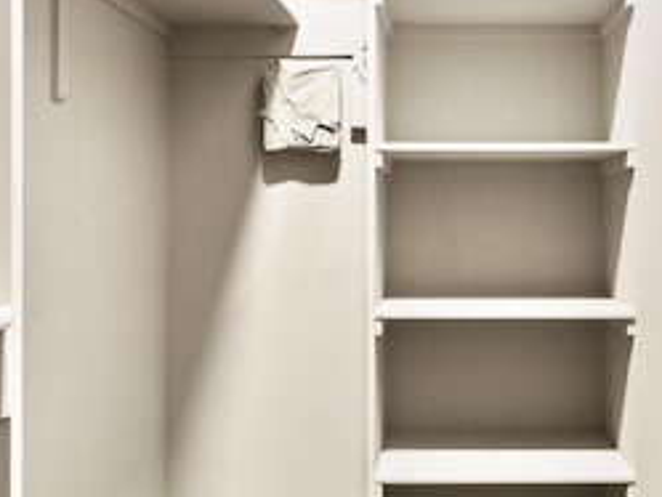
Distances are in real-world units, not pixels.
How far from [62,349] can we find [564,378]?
1335mm

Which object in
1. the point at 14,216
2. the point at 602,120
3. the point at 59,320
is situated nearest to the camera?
the point at 14,216

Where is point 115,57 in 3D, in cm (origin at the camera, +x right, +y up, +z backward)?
(-50, 46, -195)

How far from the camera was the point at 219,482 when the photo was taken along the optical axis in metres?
2.31

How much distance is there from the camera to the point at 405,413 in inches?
88.5

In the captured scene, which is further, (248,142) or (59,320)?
(248,142)

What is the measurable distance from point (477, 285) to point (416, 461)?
1.76 ft

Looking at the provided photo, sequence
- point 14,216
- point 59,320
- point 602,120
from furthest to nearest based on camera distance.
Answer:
point 602,120 > point 59,320 > point 14,216

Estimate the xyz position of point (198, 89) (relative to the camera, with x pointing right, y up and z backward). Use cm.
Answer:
(-37, 47, -230)

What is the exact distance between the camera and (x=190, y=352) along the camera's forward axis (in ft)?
7.61

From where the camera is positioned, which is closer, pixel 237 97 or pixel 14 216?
pixel 14 216

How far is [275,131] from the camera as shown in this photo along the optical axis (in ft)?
7.23

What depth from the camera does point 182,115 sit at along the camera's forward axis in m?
2.31

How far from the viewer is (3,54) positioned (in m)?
0.79

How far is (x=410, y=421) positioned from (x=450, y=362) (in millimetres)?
210

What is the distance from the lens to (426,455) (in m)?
2.04

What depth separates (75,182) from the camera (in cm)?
177

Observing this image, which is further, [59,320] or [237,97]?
[237,97]

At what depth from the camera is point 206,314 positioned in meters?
2.32

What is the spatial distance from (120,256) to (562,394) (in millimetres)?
1273

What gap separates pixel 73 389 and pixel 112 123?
63 centimetres

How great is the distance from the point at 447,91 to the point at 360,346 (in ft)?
2.62

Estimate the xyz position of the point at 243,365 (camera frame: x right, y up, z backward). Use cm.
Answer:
(-24, -34, -230)
